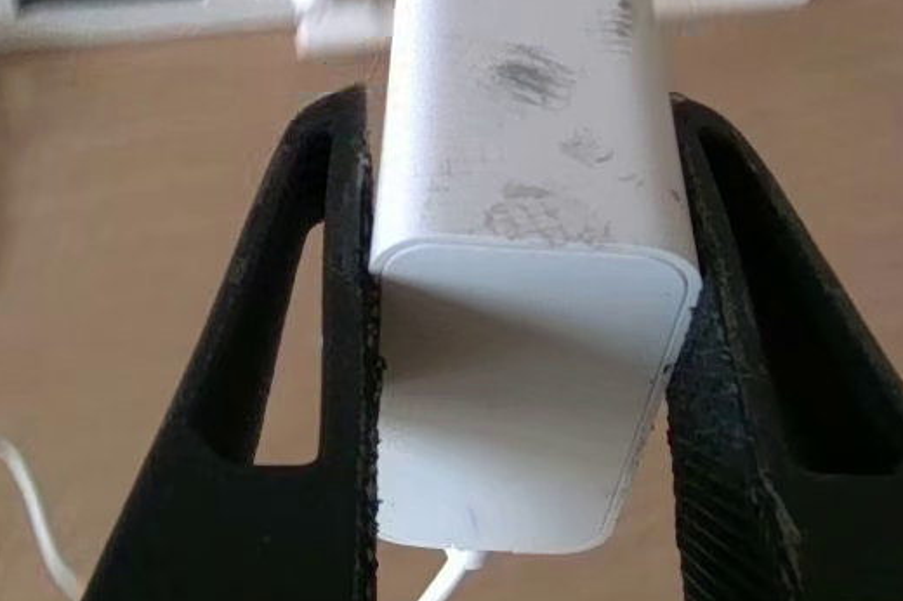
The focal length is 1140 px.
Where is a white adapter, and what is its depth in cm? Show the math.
Position in the image: (537, 271)
Edge pixels: (372, 245), (693, 245)
Apparent size = 693 - 372 = 321 px
True size: about 2.6 cm
Depth = focal length * true size / apparent size = 1140 * 2.6 / 321 = 9.2 cm
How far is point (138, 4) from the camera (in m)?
0.347
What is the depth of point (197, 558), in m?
0.073
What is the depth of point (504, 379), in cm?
10.5
